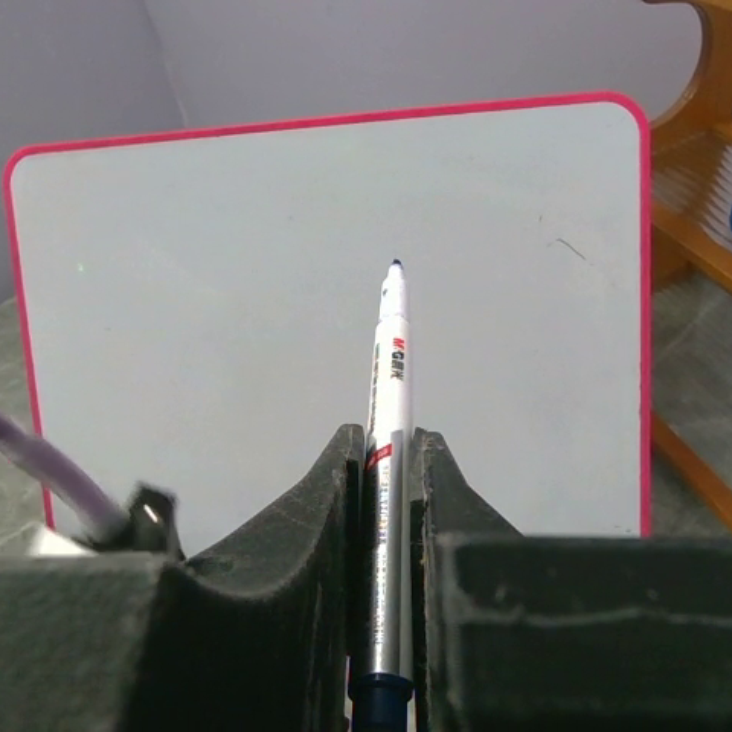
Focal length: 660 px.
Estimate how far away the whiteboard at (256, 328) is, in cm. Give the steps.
Actual size: about 41.3 cm
Edges: (24, 338), (646, 313)
Size in pixels = sqrt((646 - 24)^2 + (338 - 313)^2) = 623 px
Distance = focal length * actual size / size in pixels = 660 * 41.3 / 623 = 43.8 cm
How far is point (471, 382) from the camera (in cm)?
40.6
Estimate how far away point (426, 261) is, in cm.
39.9
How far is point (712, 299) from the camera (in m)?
0.62
